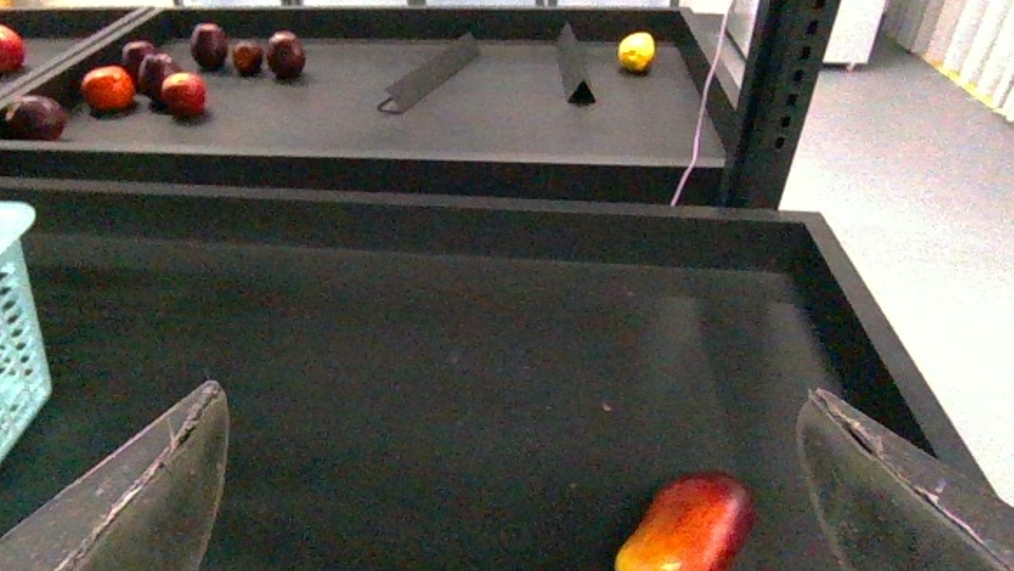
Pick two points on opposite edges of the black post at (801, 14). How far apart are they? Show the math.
Actual size ~ 6.9 cm
Edges: (762, 3), (832, 24)
Apparent size = sqrt((832 - 762)**2 + (24 - 3)**2) = 73 px
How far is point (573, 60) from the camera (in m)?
1.302
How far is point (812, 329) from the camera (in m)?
0.711
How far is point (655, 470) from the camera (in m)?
0.571
